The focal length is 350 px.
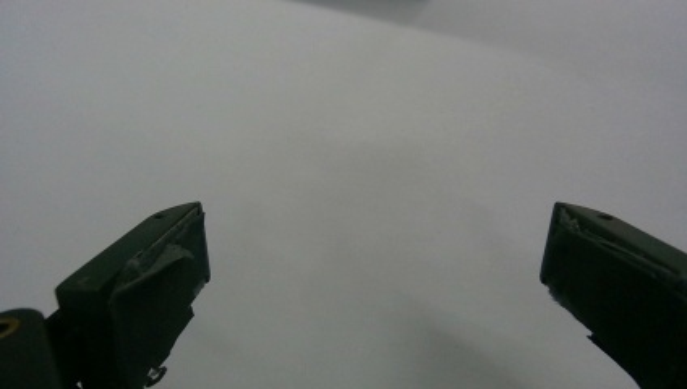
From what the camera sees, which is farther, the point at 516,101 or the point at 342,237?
the point at 516,101

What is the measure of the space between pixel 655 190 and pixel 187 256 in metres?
0.20

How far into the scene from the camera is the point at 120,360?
0.191 ft

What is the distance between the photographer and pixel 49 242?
0.532 feet

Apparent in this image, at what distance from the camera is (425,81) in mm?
210

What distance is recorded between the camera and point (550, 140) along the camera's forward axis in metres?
0.18

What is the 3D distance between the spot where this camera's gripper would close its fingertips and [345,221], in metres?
0.05

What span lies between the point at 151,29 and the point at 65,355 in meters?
0.27

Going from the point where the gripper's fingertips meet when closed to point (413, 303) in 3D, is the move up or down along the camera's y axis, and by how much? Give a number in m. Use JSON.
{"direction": "down", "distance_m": 0.037}

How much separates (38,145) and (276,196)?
0.478ft

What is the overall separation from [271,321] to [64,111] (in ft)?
0.62

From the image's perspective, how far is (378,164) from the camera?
177 mm

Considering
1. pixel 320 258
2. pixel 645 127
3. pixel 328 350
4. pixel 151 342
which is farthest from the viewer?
pixel 645 127

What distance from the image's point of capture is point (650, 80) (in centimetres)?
20.1

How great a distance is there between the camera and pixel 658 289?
0.203ft

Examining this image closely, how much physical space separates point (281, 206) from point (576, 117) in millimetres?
163

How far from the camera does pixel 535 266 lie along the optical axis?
143 millimetres

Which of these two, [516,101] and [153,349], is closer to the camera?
[153,349]

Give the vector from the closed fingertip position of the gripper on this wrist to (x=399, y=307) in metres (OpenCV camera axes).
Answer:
(0.013, 0.038, 0.025)

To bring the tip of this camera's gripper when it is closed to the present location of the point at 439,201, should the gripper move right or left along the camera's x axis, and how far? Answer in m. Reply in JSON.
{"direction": "right", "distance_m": 0.036}

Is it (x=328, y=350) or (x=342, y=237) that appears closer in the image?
(x=328, y=350)

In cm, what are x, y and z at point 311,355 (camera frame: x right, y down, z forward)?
(-1.1, 6.0, 13.0)

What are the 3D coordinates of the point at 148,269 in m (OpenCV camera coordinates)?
(-0.037, 0.014, 0.066)

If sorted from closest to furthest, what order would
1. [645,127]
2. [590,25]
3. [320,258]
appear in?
[320,258], [645,127], [590,25]

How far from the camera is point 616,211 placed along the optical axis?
0.507 ft

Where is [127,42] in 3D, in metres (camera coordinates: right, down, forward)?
(-0.153, -0.108, 0.249)

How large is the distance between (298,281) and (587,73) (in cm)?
20.4
